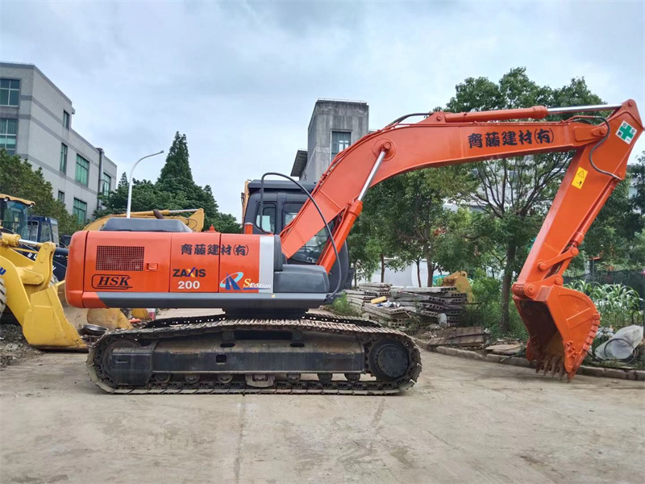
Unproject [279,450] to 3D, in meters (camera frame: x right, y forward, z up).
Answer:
(-0.35, 4.13, -1.69)

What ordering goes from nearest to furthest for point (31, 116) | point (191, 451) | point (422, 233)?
point (191, 451) → point (422, 233) → point (31, 116)

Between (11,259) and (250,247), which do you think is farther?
(11,259)

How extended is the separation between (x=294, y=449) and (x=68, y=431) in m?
2.05

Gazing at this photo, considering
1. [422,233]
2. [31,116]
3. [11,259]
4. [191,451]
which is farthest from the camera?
[31,116]

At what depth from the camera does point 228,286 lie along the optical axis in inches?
240

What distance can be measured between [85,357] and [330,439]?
5.83 m

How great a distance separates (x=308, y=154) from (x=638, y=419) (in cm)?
4200

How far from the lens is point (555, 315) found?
277 inches

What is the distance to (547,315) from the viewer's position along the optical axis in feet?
24.9

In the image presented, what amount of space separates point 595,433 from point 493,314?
8043mm

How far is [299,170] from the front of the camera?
173ft

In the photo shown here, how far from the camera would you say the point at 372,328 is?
6598 millimetres

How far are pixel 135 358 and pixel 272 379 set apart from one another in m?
1.67

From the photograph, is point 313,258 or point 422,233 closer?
point 313,258

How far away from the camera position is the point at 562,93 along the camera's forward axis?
33.2ft

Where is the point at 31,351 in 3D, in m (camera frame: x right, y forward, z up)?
(-5.01, 8.78, -1.88)

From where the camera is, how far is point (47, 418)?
4.93 m

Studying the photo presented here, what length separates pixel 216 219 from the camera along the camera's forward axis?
39.7 meters

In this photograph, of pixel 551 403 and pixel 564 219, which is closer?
pixel 551 403

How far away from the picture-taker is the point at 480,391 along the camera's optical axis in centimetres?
665

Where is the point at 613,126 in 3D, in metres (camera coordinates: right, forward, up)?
(4.37, 7.66, 1.74)

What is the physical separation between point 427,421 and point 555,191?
718cm
